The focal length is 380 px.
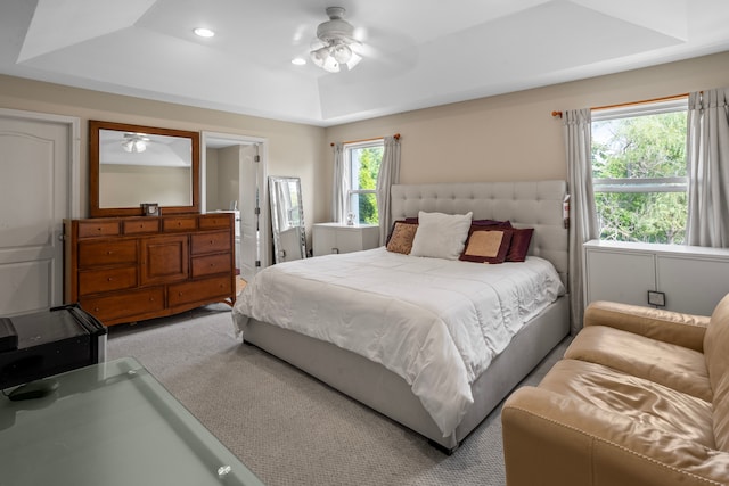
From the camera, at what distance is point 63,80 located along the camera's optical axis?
11.2ft

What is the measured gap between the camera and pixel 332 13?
288 cm

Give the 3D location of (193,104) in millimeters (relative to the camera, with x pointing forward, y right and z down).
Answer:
(4293, -1943, -1575)

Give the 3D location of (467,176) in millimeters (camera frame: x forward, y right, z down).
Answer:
(4316, 1175, -753)

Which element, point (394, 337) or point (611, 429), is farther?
point (394, 337)

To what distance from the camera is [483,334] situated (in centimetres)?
214

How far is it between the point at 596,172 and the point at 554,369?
8.08ft

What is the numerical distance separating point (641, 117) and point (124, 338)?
509cm

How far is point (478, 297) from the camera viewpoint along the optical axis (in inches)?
89.2

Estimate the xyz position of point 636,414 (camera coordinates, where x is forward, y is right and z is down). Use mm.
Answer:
(1432, 1027, 650)

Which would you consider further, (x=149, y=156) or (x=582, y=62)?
(x=149, y=156)

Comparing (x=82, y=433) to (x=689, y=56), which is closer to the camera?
(x=82, y=433)

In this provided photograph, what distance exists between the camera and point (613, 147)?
3.47 metres

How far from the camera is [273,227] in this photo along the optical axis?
5.29m

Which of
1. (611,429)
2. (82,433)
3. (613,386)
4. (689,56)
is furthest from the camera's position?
(689,56)

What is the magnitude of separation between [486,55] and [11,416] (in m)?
3.88

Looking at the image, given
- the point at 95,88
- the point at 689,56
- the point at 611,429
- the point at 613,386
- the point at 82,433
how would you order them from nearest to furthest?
1. the point at 611,429
2. the point at 82,433
3. the point at 613,386
4. the point at 689,56
5. the point at 95,88

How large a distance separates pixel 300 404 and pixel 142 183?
10.2 feet

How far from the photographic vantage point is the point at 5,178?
3344 mm

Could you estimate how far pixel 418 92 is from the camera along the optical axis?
411 cm

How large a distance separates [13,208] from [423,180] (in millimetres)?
4124

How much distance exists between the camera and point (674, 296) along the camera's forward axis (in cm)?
279

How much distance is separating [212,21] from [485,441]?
3591 mm
